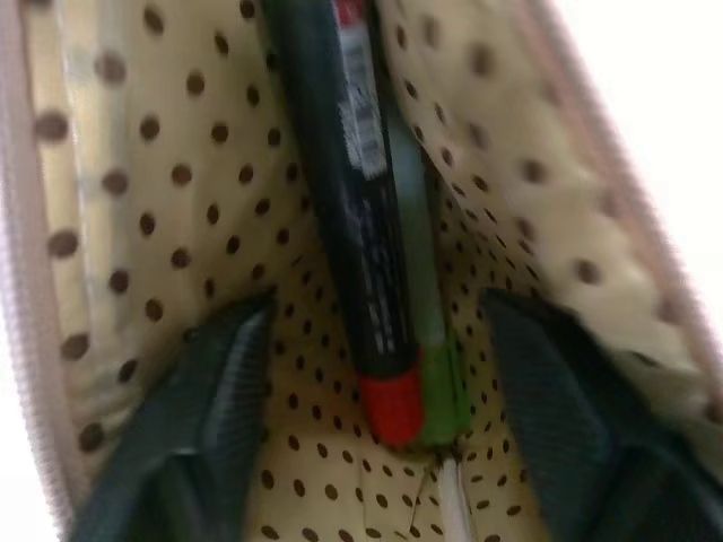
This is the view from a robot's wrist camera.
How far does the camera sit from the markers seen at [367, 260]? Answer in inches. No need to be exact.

4 in

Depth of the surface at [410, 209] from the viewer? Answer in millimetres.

114 mm

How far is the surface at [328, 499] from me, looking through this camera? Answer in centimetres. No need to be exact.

11 cm

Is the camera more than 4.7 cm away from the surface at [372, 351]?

yes

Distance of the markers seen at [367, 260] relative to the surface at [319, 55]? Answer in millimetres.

43 mm

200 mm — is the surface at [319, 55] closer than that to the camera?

yes

